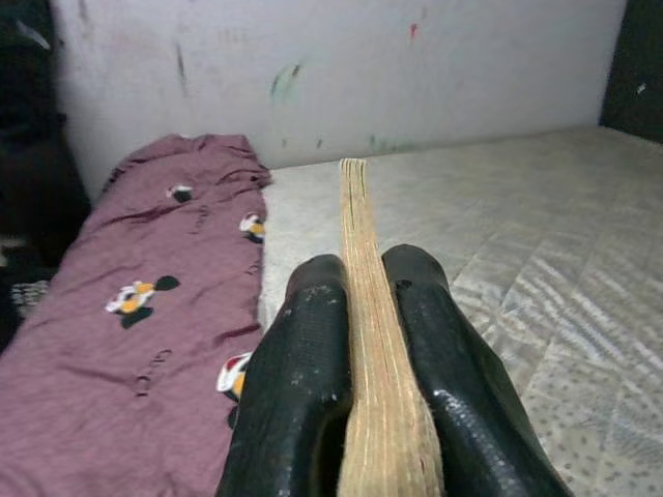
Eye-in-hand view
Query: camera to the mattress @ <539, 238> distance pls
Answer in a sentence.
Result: From the lens, the mattress @ <539, 238> is about 34.8 inches away.
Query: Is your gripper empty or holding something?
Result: holding something
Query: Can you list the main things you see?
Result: black gripper fingers, layered tan object, purple cloth, mattress, wall
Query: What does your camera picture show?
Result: Two black gripper fingers hold a tan, layered object above a pale mattress, with a purple cartoon-print cloth on the left and a marked wall behind.
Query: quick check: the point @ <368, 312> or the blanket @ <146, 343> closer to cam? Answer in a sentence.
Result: Of the point @ <368, 312> and the blanket @ <146, 343>, nearest the camera position is the point @ <368, 312>.
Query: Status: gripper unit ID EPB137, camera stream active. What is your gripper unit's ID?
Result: EPB137
